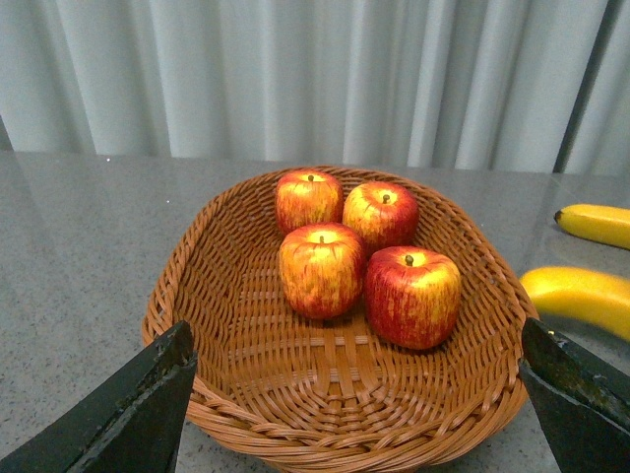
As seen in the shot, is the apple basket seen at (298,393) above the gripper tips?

No

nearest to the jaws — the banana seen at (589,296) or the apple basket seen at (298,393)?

The apple basket

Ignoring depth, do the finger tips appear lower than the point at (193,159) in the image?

Yes

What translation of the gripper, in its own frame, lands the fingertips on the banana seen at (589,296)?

19.5 cm right / 10.9 cm down / 15.2 cm forward

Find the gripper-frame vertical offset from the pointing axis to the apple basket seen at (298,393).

13.3 cm down

